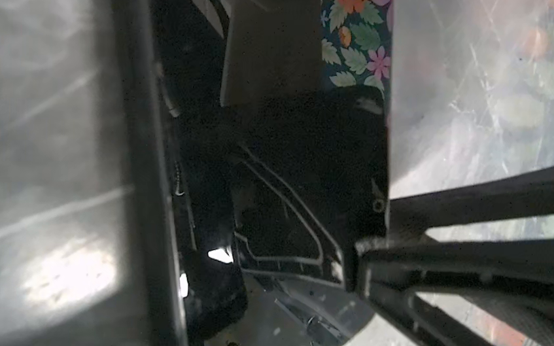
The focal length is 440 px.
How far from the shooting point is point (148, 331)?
97 mm

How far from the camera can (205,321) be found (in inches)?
3.90

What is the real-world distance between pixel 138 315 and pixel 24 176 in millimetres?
38

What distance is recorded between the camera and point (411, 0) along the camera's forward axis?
0.487ft

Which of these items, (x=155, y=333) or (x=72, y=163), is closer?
(x=72, y=163)

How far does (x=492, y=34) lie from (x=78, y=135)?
0.21 meters

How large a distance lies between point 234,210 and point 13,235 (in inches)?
1.68

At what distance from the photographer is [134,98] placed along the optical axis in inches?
3.14

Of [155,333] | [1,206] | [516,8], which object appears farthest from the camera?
[516,8]

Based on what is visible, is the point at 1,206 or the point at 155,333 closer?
the point at 1,206

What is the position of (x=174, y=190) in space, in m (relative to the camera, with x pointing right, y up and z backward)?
(-0.021, -0.003, -0.087)

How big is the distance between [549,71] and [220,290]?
1.075 ft

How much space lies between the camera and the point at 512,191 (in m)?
0.12

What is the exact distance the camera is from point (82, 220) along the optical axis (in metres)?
0.08

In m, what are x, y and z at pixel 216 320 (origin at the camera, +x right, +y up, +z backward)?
(-0.014, -0.031, -0.101)

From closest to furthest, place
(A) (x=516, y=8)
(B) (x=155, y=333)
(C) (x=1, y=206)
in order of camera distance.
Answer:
1. (C) (x=1, y=206)
2. (B) (x=155, y=333)
3. (A) (x=516, y=8)

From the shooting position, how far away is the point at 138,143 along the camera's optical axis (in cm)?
8.3

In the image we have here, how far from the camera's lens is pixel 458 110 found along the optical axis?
20.6 centimetres

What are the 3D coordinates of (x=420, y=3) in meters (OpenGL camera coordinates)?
(0.051, 0.057, -0.154)

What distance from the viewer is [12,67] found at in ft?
0.21

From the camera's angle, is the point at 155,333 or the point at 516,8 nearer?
the point at 155,333

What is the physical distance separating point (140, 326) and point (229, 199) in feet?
0.10
